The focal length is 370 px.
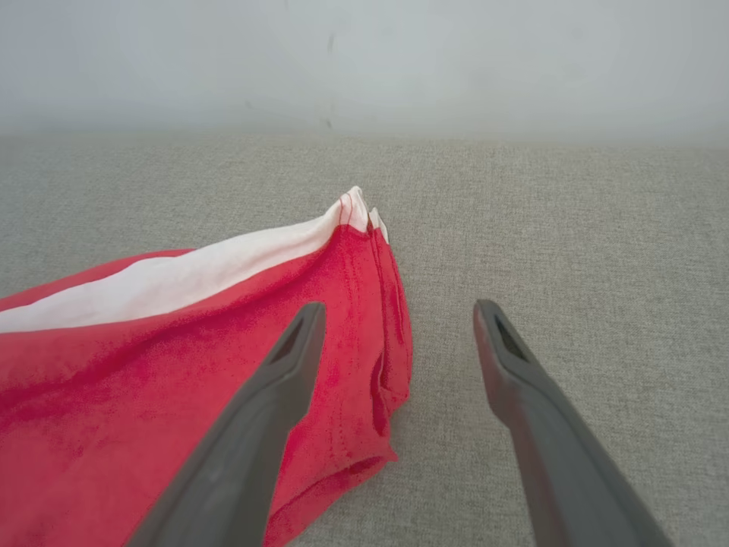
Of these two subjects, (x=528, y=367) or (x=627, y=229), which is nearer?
(x=528, y=367)

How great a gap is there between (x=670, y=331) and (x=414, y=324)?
4.85 inches

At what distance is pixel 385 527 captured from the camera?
141 mm

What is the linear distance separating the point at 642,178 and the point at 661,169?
0.017 meters

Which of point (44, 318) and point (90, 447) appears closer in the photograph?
point (90, 447)

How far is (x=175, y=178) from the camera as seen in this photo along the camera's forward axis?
30.1 centimetres

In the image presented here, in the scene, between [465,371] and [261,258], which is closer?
[465,371]

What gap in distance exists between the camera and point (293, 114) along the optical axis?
1.499 feet

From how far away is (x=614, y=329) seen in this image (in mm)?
161

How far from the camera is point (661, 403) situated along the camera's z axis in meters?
0.139

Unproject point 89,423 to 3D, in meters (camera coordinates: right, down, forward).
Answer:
(-0.122, 0.067, 0.172)

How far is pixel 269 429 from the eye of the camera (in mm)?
73

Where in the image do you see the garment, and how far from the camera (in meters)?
(153, 349), 0.193 meters

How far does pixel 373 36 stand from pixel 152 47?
0.800ft

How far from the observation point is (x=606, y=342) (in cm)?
15.9

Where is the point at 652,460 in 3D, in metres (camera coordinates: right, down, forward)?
(0.117, 0.076, 0.129)

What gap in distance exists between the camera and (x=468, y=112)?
0.397m

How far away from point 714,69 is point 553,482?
1.403ft
